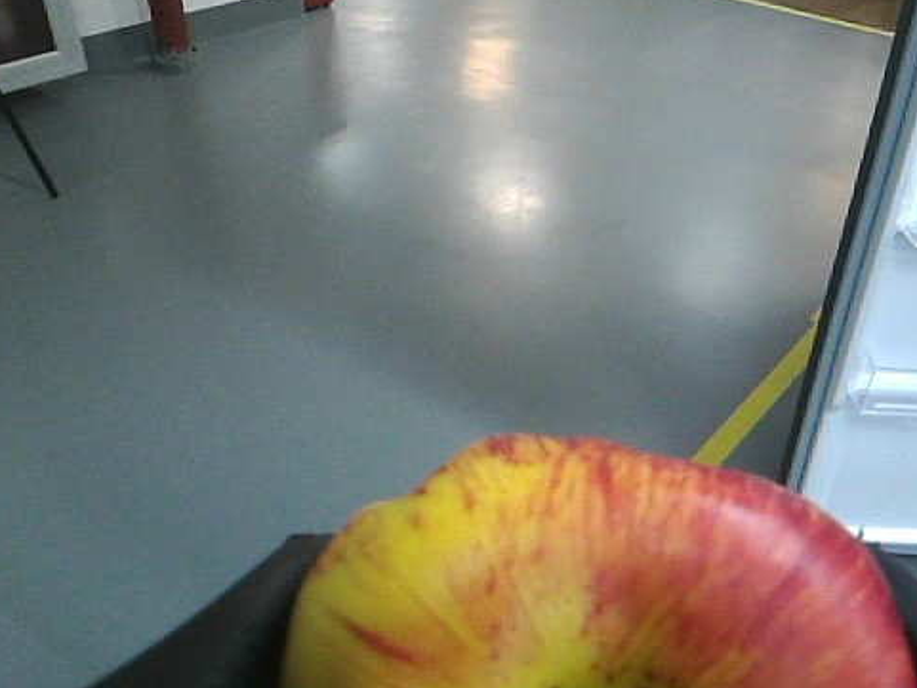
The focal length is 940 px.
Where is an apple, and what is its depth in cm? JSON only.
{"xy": [584, 648], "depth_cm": 8.6}
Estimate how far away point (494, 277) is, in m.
2.339
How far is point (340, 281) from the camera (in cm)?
227.7
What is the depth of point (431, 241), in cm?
246.7
